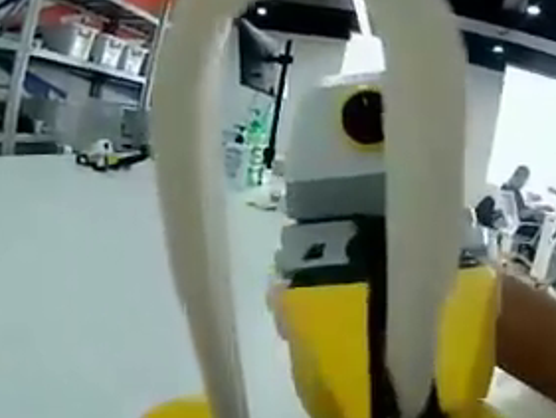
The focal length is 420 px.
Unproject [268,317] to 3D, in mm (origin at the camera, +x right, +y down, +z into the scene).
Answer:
(-12, 114, 430)

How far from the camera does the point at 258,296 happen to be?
1.592 ft

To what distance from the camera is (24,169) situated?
0.978 meters

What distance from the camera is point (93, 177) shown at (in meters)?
1.071

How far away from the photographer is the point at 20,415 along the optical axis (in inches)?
7.87

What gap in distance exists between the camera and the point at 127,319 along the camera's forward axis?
36.1 centimetres

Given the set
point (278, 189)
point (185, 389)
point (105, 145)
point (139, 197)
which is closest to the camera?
point (185, 389)

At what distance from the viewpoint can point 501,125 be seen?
16.625 ft

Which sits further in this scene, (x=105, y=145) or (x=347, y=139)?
(x=105, y=145)

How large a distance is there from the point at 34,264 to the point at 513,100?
5971 millimetres

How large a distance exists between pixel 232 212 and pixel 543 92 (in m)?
5.670

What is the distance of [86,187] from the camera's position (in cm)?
90.8

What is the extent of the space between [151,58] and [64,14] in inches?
35.38

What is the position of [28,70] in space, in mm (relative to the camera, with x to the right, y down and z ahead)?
(-1948, -1049, 2680)

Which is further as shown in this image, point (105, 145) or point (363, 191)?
point (105, 145)

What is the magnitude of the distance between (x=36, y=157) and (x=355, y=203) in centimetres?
135.1

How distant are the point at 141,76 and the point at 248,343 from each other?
3421 millimetres

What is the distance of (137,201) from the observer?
0.868m

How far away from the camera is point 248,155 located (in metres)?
1.291

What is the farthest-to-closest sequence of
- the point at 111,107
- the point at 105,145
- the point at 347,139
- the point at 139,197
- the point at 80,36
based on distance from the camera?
the point at 111,107, the point at 80,36, the point at 105,145, the point at 139,197, the point at 347,139

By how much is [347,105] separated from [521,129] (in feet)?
19.407

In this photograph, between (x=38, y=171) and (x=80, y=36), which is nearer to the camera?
(x=38, y=171)

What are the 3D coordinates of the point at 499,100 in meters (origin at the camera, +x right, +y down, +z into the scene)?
(3.038, -1.525, 5.056)
